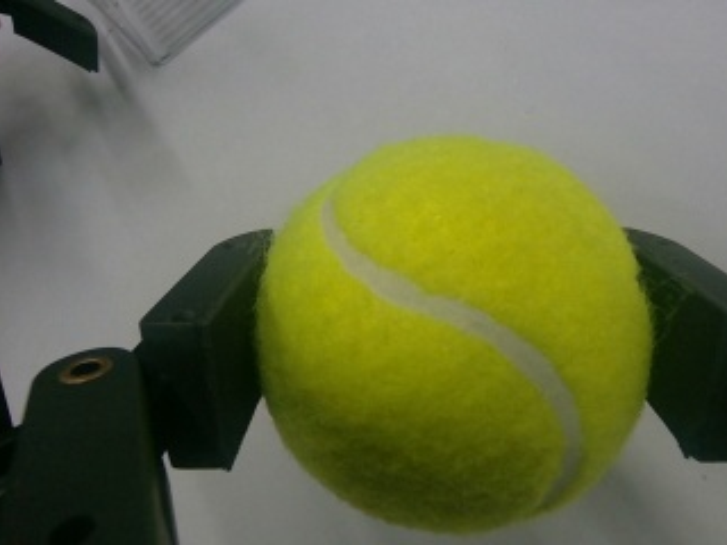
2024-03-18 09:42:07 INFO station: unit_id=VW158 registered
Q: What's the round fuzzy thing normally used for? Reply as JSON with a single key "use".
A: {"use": "playing tennis"}
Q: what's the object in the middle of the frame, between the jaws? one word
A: Ball
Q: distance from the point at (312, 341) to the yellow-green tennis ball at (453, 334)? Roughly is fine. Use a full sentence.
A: The 3D distance between the point at (312, 341) and the yellow-green tennis ball at (453, 334) comes to 0.02 meters.
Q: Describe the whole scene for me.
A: A bright yellow-green tennis ball with a pale curved seam sits between two dark gripper jaws. The background is a plain light grey surface. Part of a clear plastic item and a dark object show at the top left.
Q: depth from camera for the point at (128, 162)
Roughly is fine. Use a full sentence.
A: The point at (128, 162) is at a depth of 0.27 meters.
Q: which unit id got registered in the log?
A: The registered unit id is VW158.
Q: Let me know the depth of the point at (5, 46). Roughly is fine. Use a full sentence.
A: Measured from the camera, the point at (5, 46) is 0.37 meters away.
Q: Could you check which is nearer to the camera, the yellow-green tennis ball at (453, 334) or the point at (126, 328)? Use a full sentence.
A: Between the yellow-green tennis ball at (453, 334) and the point at (126, 328), the one that comes first in depth is the yellow-green tennis ball at (453, 334).
